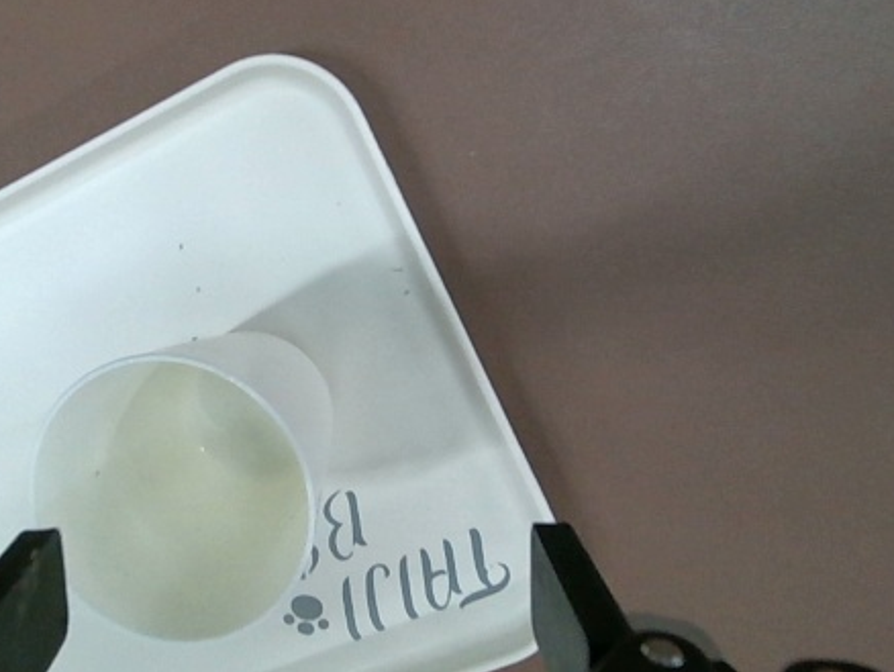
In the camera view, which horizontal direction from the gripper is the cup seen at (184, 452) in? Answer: left
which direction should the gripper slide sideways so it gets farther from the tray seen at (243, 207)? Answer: right
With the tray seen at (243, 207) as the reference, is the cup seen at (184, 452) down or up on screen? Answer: down
